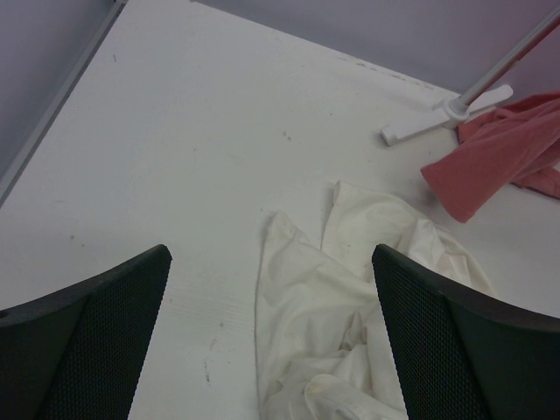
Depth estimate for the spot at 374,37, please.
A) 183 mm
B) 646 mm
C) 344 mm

B

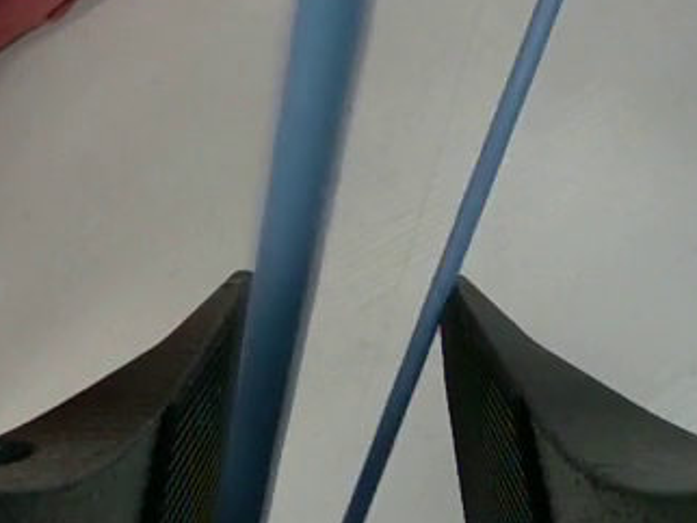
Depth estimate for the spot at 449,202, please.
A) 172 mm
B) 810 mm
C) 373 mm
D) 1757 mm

C

